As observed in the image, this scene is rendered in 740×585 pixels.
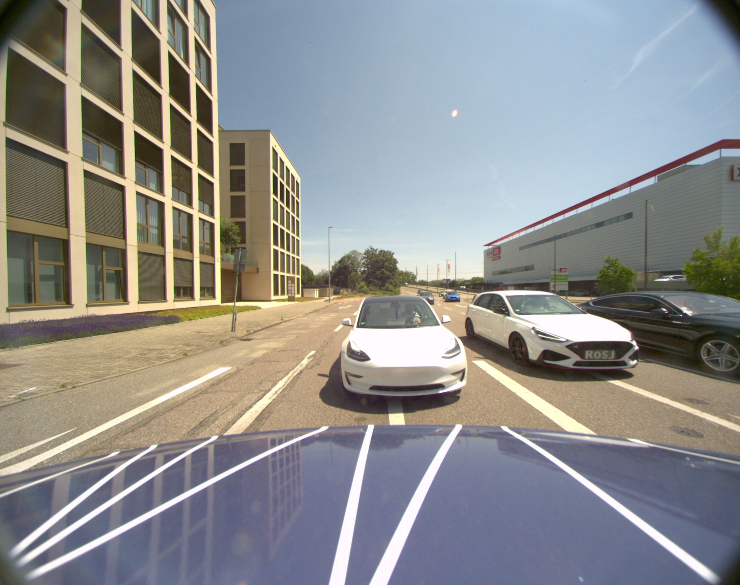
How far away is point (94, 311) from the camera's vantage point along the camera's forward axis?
509 inches

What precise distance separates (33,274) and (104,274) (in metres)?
2.34

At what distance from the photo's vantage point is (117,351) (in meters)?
7.81

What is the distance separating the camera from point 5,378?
5.38 meters

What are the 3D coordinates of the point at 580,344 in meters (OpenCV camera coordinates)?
(3.53, 0.83, 4.39)

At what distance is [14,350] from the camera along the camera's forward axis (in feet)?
23.5

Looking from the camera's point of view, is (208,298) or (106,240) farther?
(208,298)

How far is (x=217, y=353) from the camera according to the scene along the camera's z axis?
8.18 m

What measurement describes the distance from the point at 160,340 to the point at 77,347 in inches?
79.8

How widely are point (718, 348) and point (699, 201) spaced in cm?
8193

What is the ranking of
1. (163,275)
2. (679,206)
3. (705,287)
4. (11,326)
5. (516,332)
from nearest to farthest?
(516,332) < (11,326) < (163,275) < (705,287) < (679,206)

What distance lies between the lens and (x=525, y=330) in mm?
5009

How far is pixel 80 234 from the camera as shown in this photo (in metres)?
12.3

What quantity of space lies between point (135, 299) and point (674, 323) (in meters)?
22.0

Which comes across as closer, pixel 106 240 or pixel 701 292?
pixel 106 240

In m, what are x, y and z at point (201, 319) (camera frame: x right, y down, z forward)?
(-9.86, 1.40, 15.09)

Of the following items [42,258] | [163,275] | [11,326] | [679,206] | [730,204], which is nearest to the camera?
[11,326]

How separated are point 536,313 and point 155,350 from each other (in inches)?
440

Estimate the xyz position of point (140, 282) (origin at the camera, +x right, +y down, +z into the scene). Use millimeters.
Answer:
(-13879, -793, 15643)

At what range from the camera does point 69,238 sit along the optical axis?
39.0ft

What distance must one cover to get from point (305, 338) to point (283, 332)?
250 cm

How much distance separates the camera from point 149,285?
53.3ft
